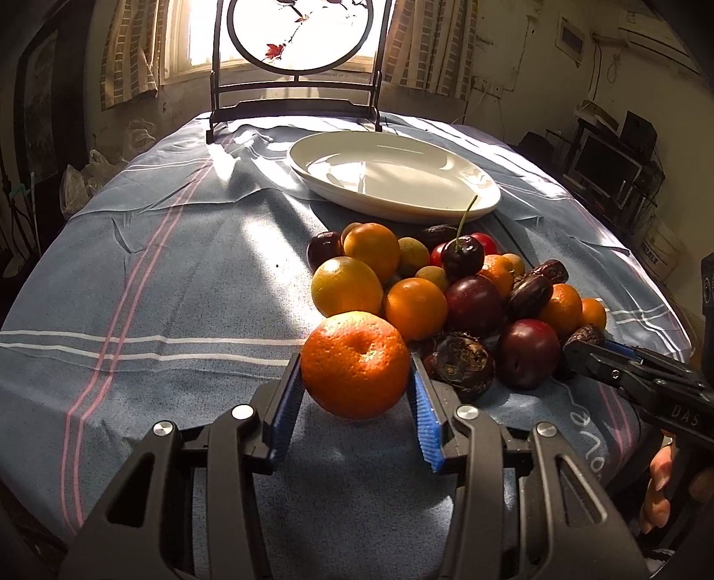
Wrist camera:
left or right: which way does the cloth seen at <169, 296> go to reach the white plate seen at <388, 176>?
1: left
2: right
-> 2
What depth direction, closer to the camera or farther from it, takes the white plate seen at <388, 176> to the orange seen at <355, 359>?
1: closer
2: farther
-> 1
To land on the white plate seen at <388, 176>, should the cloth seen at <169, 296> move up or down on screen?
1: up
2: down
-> 1
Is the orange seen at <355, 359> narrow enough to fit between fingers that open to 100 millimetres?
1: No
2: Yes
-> 2
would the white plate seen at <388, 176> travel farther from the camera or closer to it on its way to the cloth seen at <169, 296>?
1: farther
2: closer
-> 2
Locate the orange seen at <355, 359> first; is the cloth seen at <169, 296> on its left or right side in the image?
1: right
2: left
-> 2
